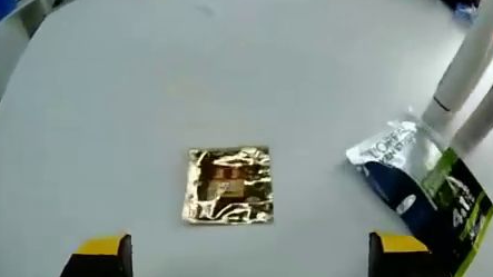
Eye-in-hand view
Q1. Tell me how far into the scene the gold foil packet sits, measured from the camera. (in mm) Roughly is fine. Reply in plain English.
A1. Judging by eye, the gold foil packet is 170 millimetres from the camera.

Q2. With the gripper opened to 40 millimetres, will the gold foil packet fit between the fingers?
A2. No.

Q3. Along the viewing direction, how far away is the dark blue-and-green sachet? (in mm) Roughly is fine. Reply in plain English.
A3. The z-distance from the camera to the dark blue-and-green sachet is 148 millimetres.

